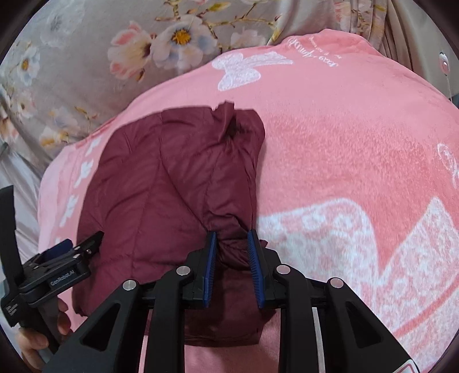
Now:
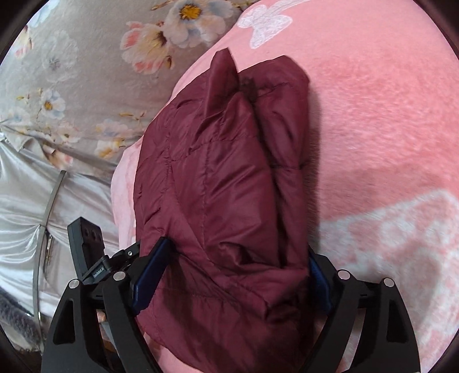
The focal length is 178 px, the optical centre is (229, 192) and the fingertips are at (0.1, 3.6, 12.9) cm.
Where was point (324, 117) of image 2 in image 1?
[266, 154]
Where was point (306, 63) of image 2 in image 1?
[261, 115]
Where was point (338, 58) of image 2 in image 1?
[286, 117]
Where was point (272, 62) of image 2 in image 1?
[244, 112]
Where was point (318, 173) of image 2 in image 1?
[258, 187]
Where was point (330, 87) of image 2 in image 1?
[275, 136]
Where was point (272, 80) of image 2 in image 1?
[243, 126]
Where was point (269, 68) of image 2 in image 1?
[243, 117]
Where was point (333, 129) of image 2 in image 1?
[271, 162]
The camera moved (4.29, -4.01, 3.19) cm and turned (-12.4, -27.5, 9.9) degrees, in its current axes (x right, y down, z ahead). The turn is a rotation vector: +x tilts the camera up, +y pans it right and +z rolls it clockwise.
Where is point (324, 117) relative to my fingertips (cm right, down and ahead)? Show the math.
Match in image 1: (266, 154)
Lens distortion: too large to triangulate
Depth: about 11.9 cm
Right of the camera: about 7.6 cm
Down from the camera: about -6.0 cm
Offset = (right, down, depth) - fingertips = (7.6, -6.0, 11.9) - (0.1, 3.6, 12.9) = (7.5, -9.6, -1.0) cm
Would closing now pinch that exact spot? no
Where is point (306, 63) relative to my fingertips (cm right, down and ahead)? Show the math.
Match in image 1: (261, 115)
Lens distortion: too large to triangulate
Depth: about 14.5 cm
Right of the camera: about 8.5 cm
Down from the camera: about -14.4 cm
Offset = (right, down, depth) - fingertips = (8.5, -14.4, 14.5) - (0.1, 3.6, 12.9) = (8.4, -18.0, 1.6) cm
Would closing now pinch that exact spot? no
